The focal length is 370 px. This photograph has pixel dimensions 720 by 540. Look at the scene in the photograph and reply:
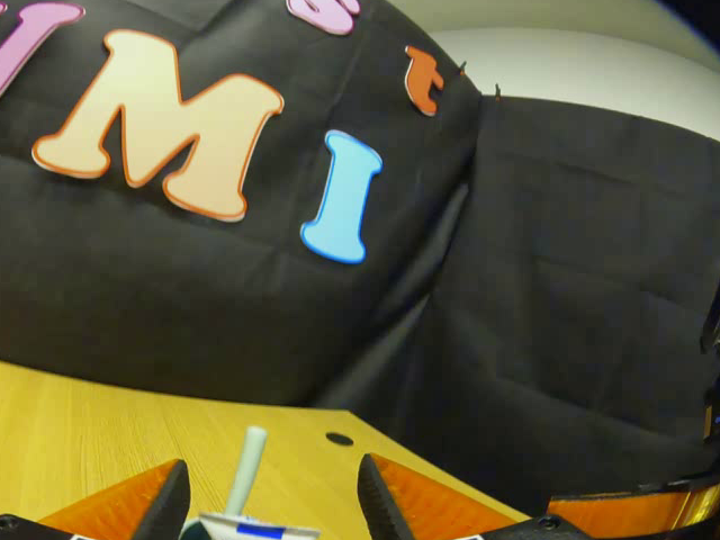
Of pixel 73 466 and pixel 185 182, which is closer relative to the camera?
pixel 73 466

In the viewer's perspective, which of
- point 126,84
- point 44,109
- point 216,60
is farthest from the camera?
point 216,60

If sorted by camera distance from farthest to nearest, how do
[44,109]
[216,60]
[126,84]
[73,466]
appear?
1. [216,60]
2. [126,84]
3. [44,109]
4. [73,466]

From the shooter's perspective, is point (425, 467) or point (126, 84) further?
point (425, 467)

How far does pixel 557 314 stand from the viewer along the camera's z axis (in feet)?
2.51

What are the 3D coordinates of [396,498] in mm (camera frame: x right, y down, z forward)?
(17, 85, 98)

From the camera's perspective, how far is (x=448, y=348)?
2.916ft

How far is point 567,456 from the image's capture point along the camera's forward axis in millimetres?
634

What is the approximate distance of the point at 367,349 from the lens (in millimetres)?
835

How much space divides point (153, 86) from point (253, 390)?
657mm

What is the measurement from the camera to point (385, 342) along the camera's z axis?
0.85 metres

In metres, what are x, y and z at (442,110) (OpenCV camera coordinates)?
(0.262, -0.524, 0.943)

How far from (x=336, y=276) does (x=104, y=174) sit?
48.1cm

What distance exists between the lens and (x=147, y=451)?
307 mm

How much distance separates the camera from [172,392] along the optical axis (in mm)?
530

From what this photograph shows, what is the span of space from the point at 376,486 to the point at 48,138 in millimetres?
581

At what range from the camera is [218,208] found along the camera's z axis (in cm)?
55.0

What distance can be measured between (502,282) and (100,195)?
874 millimetres

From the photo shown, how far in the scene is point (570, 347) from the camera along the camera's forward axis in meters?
0.72

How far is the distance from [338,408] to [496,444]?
408 mm

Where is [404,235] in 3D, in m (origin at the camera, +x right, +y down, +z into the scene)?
(0.107, -0.093, 0.848)

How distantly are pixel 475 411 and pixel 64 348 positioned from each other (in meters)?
0.87

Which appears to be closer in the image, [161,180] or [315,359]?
[161,180]
